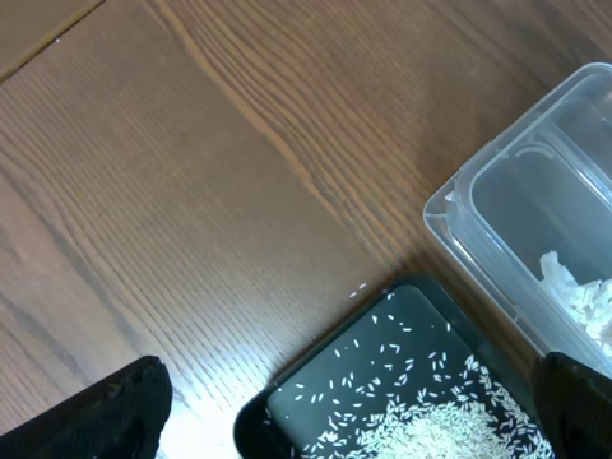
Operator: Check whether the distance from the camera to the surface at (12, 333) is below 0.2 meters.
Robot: no
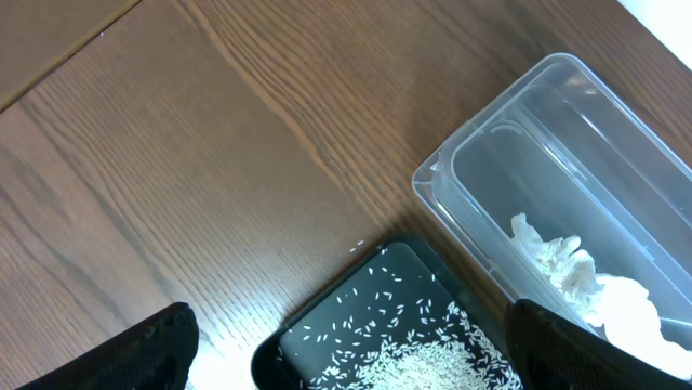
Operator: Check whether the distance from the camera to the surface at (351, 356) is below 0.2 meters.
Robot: no
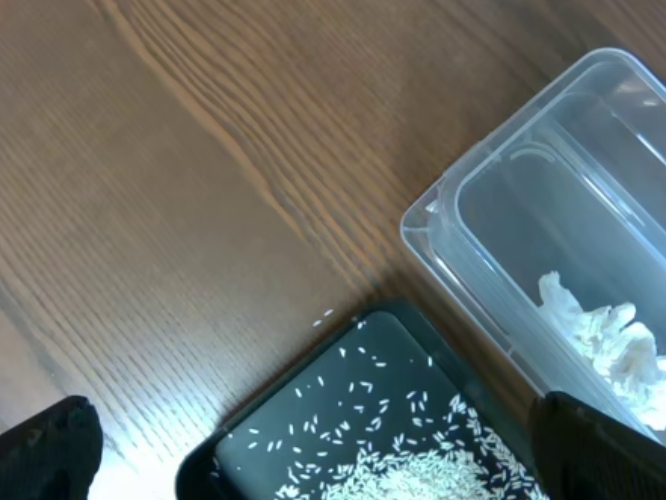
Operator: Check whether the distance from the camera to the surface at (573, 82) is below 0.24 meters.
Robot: no
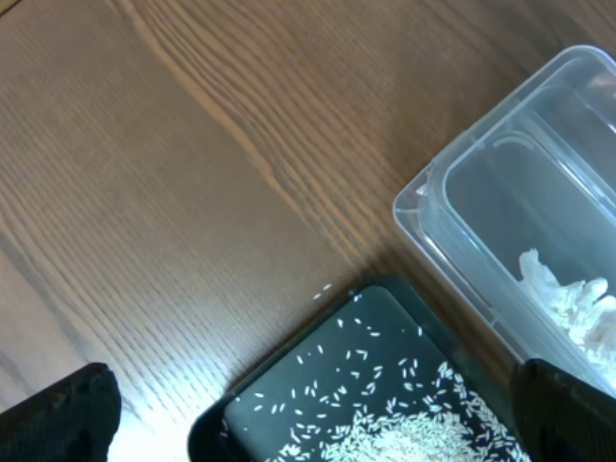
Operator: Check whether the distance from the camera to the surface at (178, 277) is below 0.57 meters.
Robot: yes
